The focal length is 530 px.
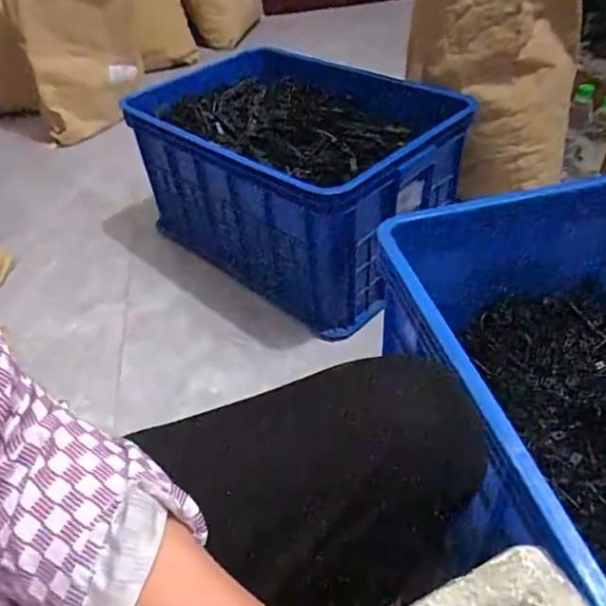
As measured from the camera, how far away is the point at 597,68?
106.9 cm

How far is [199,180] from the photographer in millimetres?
935

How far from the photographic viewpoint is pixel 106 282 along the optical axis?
1.116 metres

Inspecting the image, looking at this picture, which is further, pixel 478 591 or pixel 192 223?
pixel 192 223

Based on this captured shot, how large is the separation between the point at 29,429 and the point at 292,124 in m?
0.857

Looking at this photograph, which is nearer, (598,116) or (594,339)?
(594,339)

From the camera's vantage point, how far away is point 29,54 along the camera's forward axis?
1.398 m

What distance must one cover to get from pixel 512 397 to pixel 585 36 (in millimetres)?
718

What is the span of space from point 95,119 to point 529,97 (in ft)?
3.792

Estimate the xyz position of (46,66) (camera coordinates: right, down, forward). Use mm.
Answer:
(-701, -646, 1433)

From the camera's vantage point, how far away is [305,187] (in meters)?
0.757

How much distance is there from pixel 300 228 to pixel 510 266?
0.315 m

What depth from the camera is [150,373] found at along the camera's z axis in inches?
35.77

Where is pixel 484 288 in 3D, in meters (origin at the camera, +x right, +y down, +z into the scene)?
(0.257, -0.020, 0.751)

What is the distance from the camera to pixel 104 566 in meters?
0.247

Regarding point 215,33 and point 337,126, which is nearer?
point 337,126

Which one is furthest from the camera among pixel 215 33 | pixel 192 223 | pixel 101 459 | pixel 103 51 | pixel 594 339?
pixel 215 33

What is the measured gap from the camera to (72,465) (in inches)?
11.09

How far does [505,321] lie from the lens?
2.470 feet

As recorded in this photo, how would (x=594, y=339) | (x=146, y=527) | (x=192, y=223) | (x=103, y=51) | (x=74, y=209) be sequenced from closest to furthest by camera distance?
1. (x=146, y=527)
2. (x=594, y=339)
3. (x=192, y=223)
4. (x=74, y=209)
5. (x=103, y=51)

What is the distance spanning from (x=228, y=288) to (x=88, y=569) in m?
0.868

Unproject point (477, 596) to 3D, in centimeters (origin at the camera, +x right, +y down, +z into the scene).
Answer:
(10.4, 17.6, 31.7)

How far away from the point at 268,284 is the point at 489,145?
0.510 metres
